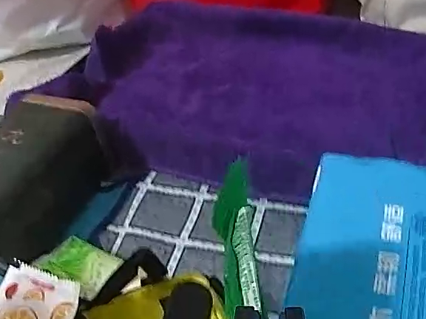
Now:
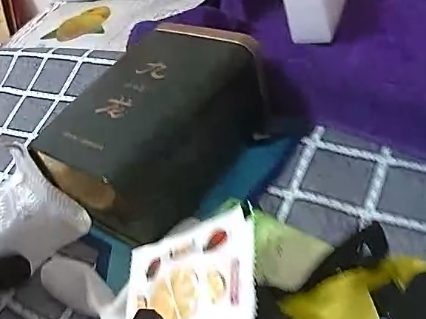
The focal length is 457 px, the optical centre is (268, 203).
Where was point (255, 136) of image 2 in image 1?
[102, 184]
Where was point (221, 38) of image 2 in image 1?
[67, 107]
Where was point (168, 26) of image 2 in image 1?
[31, 97]
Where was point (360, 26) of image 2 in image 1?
[197, 78]
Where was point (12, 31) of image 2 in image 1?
out of view
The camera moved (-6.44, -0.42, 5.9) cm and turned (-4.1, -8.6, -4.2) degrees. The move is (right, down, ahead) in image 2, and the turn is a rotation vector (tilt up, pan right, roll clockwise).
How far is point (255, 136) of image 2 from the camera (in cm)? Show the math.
Same point in image 1: (102, 184)
Lens distortion: too large to triangulate
Estimated depth ≈ 27.9 cm
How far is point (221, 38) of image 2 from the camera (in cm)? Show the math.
Same point in image 1: (67, 107)
Lens distortion: too large to triangulate
Estimated depth ≈ 24.8 cm
